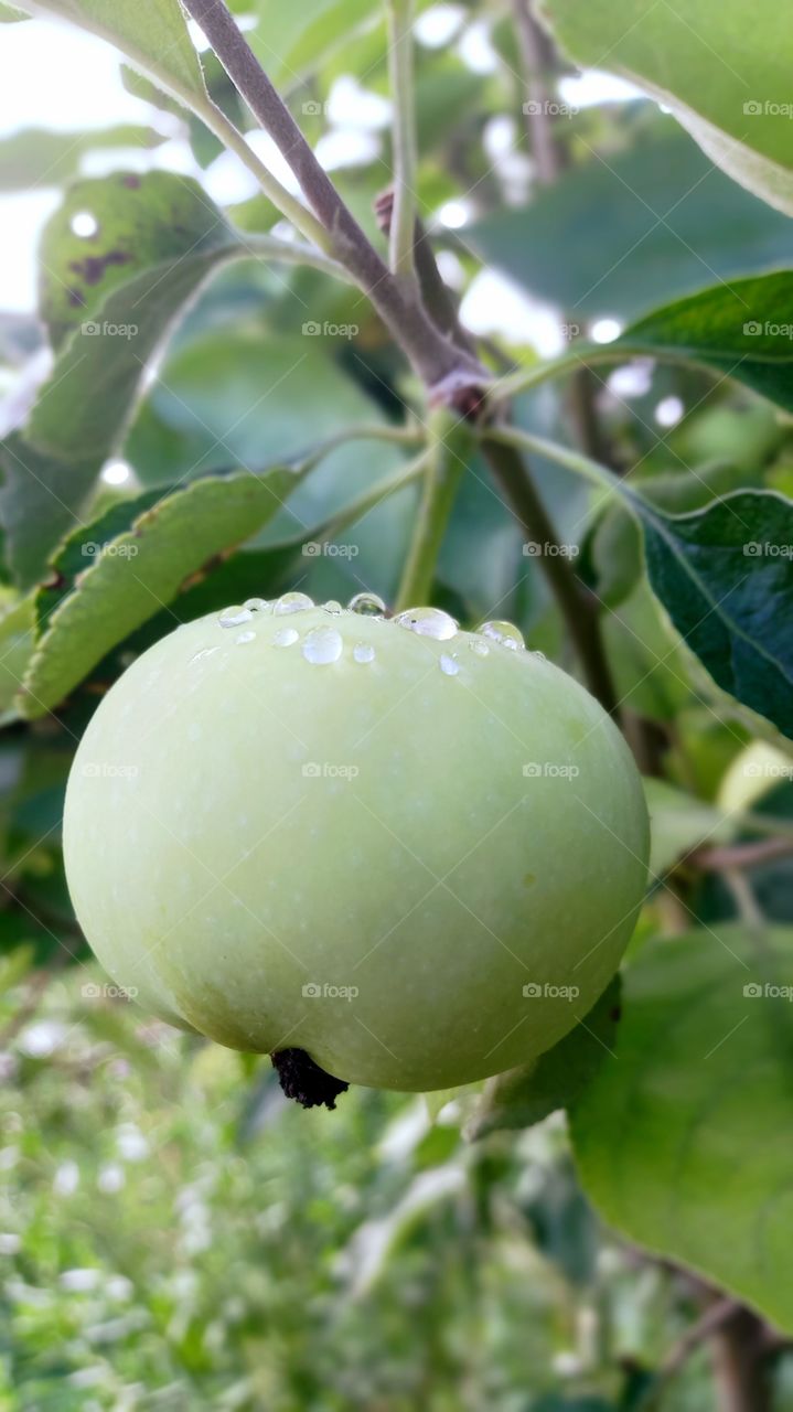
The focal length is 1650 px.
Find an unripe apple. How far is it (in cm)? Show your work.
Pixel: (357, 841)
Endpoints: (70, 785), (641, 896)
Apparent size = sqrt((641 - 70)^2 + (896 - 785)^2) = 582 px
Actual size: about 5.8 cm
Depth = focal length * actual size / apparent size = 1650 * 5.8 / 582 = 16.4 cm
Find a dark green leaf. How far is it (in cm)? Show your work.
Pixel: (145, 573)
Endpoints: (23, 685), (288, 470)
Apparent size = sqrt((288 - 23)^2 + (685 - 470)^2) = 341 px
Actual size: about 4.1 cm
Depth = focal length * actual size / apparent size = 1650 * 4.1 / 341 = 19.8 cm
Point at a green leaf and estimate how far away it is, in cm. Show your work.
Pixel: (117, 302)
Endpoints: (50, 545), (168, 172)
Apparent size = sqrt((168 - 50)^2 + (545 - 172)^2) = 391 px
Actual size: about 5.4 cm
Depth = focal length * actual size / apparent size = 1650 * 5.4 / 391 = 22.8 cm
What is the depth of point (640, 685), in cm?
30.4
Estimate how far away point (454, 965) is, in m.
0.162
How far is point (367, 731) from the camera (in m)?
0.161
